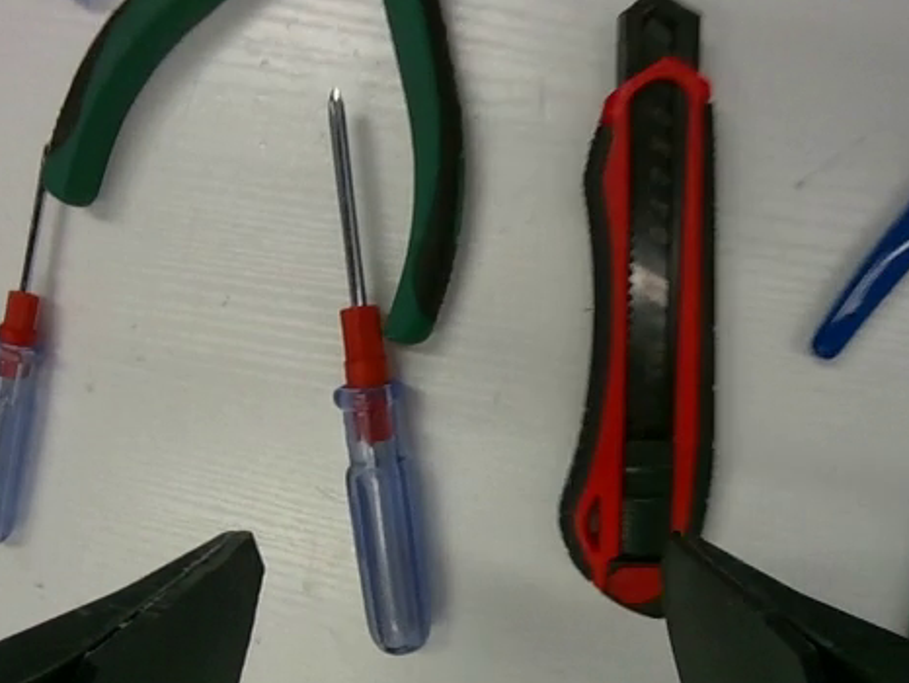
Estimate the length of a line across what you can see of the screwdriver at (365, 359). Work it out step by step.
Actual size ≈ 15.9 cm
Edges: (331, 90), (402, 652)
Size in the image = √((402 − 331)² + (652 − 90)²) = 566 px
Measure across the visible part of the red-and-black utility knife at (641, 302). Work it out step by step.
Actual size ≈ 2.9 cm
Edges: (595, 299), (712, 308)
Size in the image = √((712 − 595)² + (308 − 299)²) = 117 px
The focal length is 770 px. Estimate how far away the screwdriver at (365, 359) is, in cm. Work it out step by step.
Distance = focal length × actual size / size in the image = 770 × 15.9 / 566 = 21.6 cm
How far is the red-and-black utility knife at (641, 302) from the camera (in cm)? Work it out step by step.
Distance = focal length × actual size / size in the image = 770 × 2.9 / 117 = 19.1 cm
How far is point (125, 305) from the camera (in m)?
0.231
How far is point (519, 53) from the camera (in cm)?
20.0
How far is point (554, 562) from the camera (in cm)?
22.8
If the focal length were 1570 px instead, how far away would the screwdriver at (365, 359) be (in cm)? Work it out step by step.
Distance = focal length × actual size / size in the image = 1570 × 15.9 / 566 = 44.1 cm
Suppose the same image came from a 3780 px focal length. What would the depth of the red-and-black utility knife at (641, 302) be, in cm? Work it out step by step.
Distance = focal length × actual size / size in the image = 3780 × 2.9 / 117 = 93.7 cm
